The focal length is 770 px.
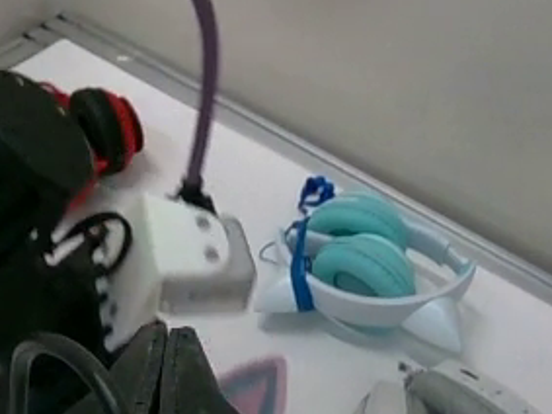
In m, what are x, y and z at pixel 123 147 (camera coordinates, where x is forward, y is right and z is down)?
(0.735, -0.148, -0.057)

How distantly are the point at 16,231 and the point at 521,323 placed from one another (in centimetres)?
52.3

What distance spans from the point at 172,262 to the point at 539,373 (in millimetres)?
445

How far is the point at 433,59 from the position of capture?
0.707m

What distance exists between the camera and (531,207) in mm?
727

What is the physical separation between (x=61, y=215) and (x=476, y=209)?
0.555 metres

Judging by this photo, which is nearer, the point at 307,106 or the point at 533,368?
the point at 533,368

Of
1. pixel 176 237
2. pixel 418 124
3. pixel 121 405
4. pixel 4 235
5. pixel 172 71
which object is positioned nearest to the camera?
pixel 121 405

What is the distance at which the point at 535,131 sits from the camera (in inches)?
26.83

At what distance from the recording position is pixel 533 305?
0.710m

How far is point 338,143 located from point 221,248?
0.522 meters

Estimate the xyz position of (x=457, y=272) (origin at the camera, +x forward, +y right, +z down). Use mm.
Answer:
(667, 153, 56)

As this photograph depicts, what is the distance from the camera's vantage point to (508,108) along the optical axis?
2.251 feet

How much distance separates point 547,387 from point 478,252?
6.03 inches

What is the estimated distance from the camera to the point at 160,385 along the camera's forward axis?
4.22 inches

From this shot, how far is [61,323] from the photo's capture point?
342 mm

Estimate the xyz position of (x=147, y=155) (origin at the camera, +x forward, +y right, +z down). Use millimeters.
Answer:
(807, -137, -54)

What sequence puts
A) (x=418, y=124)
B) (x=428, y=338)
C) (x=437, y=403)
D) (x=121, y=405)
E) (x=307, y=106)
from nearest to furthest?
(x=121, y=405), (x=437, y=403), (x=428, y=338), (x=418, y=124), (x=307, y=106)

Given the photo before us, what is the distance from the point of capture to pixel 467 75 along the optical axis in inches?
27.28

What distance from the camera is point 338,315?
0.639m

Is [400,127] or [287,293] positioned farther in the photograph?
[400,127]

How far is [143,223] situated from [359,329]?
1.212 feet

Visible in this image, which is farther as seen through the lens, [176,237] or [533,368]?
[533,368]
